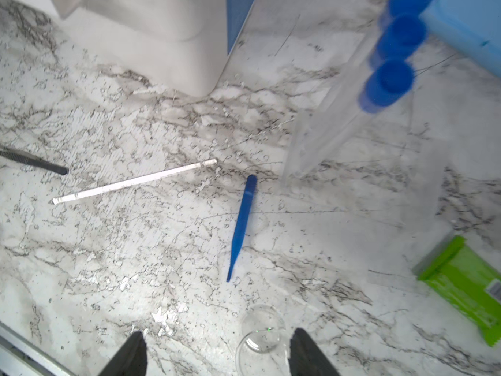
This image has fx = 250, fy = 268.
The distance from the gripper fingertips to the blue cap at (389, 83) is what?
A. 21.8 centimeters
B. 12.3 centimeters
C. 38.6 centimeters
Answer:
B
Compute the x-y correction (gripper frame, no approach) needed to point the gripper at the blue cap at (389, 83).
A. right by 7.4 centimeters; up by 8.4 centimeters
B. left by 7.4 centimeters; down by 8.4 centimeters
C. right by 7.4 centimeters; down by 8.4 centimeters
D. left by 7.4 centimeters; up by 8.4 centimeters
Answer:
A
